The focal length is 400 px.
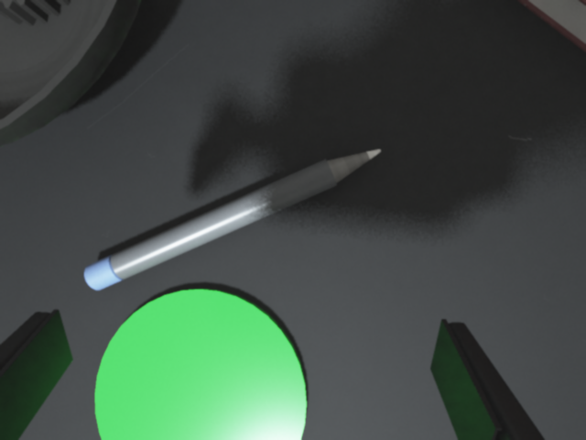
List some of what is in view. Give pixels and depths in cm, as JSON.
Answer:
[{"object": "marker", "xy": [222, 220], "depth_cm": 16.2}, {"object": "coaster", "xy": [200, 373], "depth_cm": 16.6}]

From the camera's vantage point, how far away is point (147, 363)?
16.9 centimetres

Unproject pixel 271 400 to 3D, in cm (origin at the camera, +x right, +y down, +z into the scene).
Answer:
(-0.9, 7.4, 16.2)

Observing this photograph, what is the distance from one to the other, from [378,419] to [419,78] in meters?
0.143

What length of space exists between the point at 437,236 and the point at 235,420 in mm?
112

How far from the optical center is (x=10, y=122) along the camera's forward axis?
0.133 metres

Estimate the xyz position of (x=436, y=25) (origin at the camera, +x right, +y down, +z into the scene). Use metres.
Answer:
(0.062, -0.084, 0.171)

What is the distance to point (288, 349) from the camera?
163mm

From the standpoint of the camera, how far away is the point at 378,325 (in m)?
0.164

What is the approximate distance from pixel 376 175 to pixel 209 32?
10.1cm

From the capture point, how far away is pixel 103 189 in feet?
0.596

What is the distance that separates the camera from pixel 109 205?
18.1 cm

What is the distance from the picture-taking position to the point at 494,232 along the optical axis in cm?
16.2

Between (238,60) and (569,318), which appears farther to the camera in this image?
(238,60)

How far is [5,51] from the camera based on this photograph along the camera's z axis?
18.8 centimetres

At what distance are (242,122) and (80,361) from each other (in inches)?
5.05
